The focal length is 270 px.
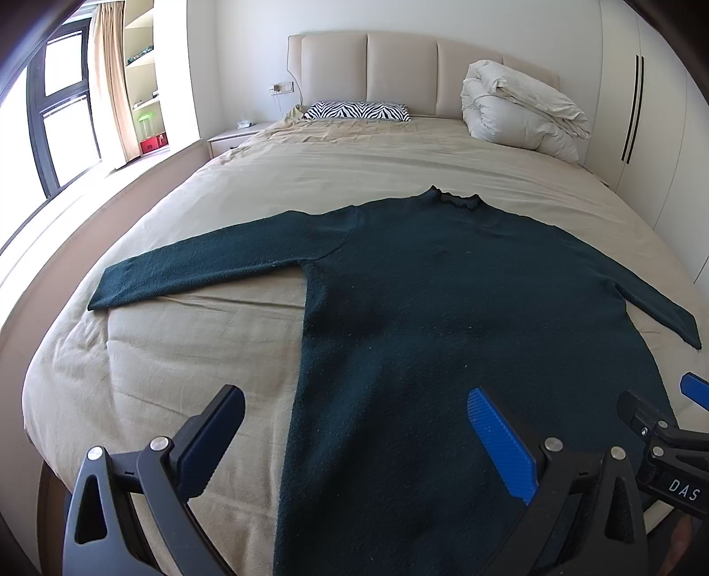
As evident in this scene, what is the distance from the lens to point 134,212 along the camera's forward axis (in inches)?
40.86

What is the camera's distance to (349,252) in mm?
352

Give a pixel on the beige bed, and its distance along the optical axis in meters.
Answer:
(177, 355), 0.242 meters

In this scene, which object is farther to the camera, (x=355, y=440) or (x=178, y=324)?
(x=178, y=324)

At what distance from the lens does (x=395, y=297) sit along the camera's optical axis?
0.296 m

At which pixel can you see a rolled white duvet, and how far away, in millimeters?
(519,107), 860 millimeters

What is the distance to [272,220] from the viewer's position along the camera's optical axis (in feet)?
1.362

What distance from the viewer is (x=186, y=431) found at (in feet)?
0.232

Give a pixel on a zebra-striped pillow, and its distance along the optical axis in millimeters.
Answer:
[357, 111], 1272 millimeters

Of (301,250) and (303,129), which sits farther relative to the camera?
(303,129)

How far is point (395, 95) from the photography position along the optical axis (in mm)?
1378

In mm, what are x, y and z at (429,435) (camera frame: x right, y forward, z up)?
(58, 188, -100)

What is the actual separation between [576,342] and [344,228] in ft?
1.162

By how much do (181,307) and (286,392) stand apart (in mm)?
181

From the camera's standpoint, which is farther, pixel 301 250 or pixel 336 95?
pixel 336 95

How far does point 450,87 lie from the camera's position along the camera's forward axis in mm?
1276

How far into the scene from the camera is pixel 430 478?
0.539 feet

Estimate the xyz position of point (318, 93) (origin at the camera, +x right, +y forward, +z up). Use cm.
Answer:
(-24.3, 142.0, 143.2)

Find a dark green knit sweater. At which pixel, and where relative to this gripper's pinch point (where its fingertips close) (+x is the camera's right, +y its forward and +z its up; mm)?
(443, 310), offset (95, 149, 29)

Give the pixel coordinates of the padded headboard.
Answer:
[399, 67]

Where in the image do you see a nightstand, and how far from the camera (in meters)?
(233, 135), 1.483 meters

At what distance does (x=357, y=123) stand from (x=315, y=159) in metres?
0.702

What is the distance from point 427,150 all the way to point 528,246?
1.921 feet
